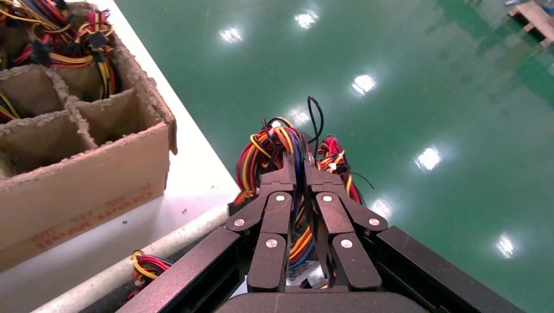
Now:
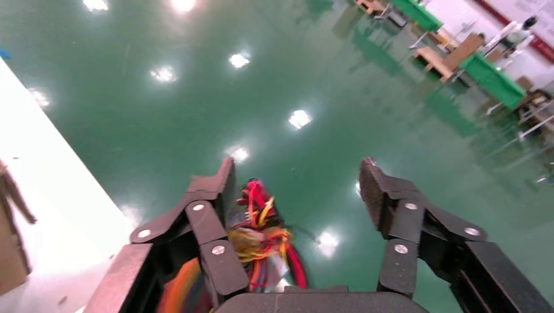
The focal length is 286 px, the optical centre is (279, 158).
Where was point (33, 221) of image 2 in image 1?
[176, 153]
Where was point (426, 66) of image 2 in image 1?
[524, 26]
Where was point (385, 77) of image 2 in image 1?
[467, 39]
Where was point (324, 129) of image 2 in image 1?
[389, 95]
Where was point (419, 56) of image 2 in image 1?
[517, 14]
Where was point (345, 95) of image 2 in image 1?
[417, 60]
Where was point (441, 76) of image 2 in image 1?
[542, 39]
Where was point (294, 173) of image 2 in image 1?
[354, 138]
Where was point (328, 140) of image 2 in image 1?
[392, 107]
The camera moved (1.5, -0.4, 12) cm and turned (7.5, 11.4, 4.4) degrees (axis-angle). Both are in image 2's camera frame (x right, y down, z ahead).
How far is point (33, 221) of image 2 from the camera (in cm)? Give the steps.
Match in image 1: (176, 153)
Lens distortion: small
Corrected for the turn = (176, 153) rotated by (-7.5, -11.4, -4.4) degrees = (106, 203)
Disparity in x = 106 − 33 = 73 px
Pixels from centre = 106 − 279 = -173 px
Depth = (focal length × move right − pixels from centre × move ahead) ÷ disparity = (286 × 1.5 − (-173) × 12) ÷ 73 = (429 − (-2076)) ÷ 73 = 2505 ÷ 73 = 34.3 cm
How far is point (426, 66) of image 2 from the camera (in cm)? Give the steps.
Match in image 1: (524, 26)
Lens distortion: small
Corrected for the turn = (524, 26) rotated by (-7.5, -11.4, -4.4) degrees = (423, 69)
Disparity in x = 423 − 426 = -3 px, too small to triangulate
Depth ≈ 506.1 cm
